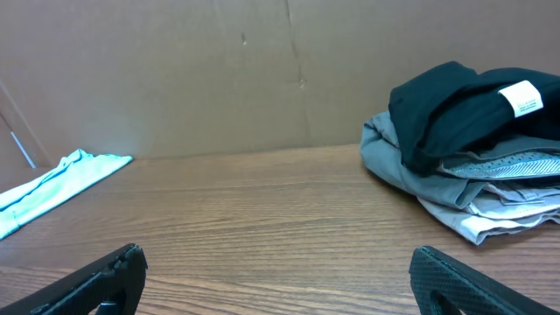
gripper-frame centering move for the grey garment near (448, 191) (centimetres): right by 19 and down by 10
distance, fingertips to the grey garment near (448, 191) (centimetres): 30
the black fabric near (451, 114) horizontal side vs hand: right
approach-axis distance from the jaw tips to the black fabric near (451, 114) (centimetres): 25
